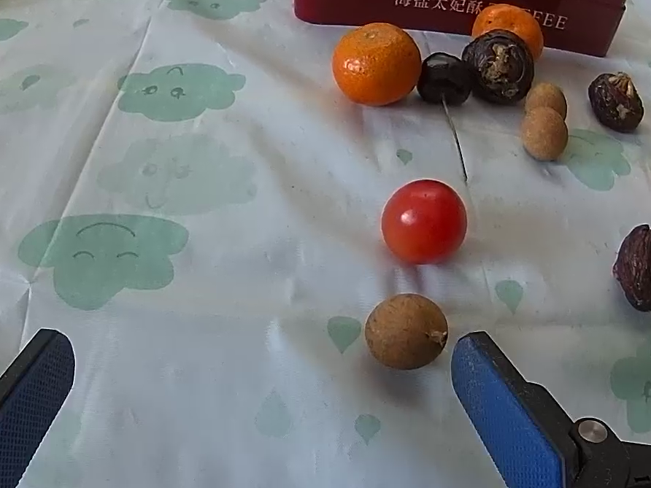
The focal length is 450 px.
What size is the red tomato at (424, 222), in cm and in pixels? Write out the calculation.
True size ≈ 2.9 cm
Edges: (424, 179), (424, 263)
Size in pixels = 263 - 179 = 84 px
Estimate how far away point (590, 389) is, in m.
0.120
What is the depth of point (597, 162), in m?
0.184
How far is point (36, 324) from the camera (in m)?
0.147
